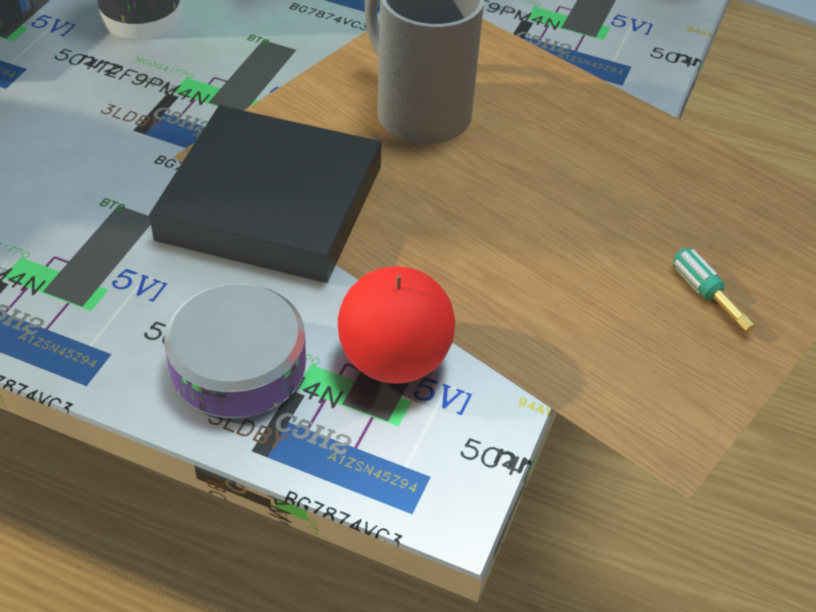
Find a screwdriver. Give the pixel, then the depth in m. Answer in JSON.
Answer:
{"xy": [708, 284], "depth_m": 0.759}

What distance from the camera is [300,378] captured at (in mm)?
702

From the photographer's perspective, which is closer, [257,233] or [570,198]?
[257,233]

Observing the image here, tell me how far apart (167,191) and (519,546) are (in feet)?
2.336

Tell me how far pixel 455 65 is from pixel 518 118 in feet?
0.308

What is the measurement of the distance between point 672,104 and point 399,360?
1.228ft

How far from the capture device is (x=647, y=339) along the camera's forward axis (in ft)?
2.444

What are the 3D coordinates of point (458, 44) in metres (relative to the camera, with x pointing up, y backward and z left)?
(0.185, -0.801, -0.036)

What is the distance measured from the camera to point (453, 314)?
0.691 metres

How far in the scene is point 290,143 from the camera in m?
0.818

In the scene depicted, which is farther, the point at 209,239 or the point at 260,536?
the point at 260,536

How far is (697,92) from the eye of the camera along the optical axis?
1.896 meters

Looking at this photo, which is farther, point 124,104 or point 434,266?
point 124,104

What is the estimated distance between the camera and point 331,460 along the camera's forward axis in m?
0.673

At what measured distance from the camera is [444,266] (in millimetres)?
780

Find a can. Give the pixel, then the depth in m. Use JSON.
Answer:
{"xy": [236, 350], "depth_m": 0.680}

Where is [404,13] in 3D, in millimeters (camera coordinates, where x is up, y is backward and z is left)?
(219, -853, 3)

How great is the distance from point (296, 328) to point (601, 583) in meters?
0.731

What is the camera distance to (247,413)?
68.3 centimetres
